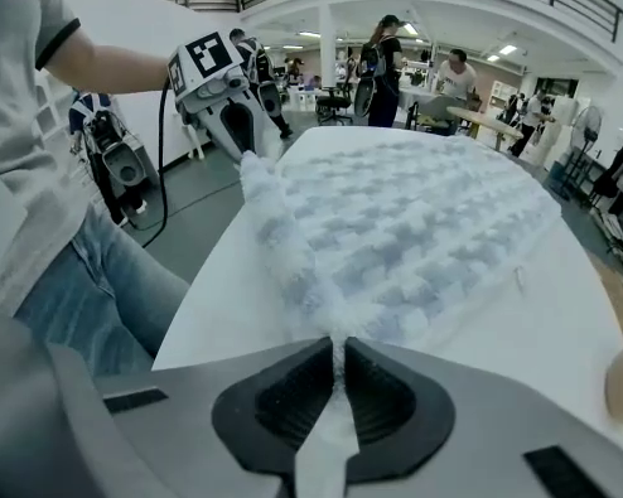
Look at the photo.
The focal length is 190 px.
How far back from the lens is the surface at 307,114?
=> 397.3 cm from the camera.
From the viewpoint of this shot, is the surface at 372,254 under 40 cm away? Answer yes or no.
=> Yes
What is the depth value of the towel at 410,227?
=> The depth is 17.8 cm.
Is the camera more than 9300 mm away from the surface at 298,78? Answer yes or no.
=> No
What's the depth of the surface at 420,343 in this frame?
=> Maybe 12.7 cm.
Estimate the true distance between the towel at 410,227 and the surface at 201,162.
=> roughly 333.8 cm
